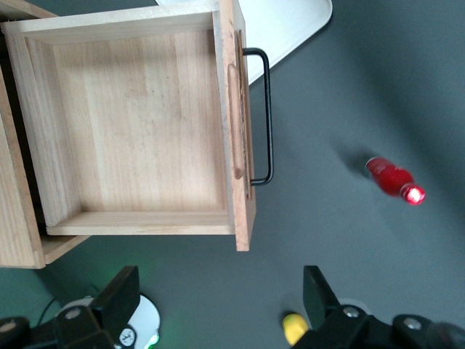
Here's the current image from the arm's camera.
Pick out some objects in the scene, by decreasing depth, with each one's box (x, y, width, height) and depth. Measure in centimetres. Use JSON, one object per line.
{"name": "yellow object", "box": [282, 313, 27, 32], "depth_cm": 66.2}
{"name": "white tray", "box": [156, 0, 176, 84], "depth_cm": 55.7}
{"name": "red bottle", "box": [365, 157, 61, 48], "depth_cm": 45.4}
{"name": "wooden drawer cabinet", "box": [1, 0, 255, 251], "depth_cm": 43.3}
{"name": "wooden drawer cabinet", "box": [0, 0, 87, 268], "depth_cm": 34.9}

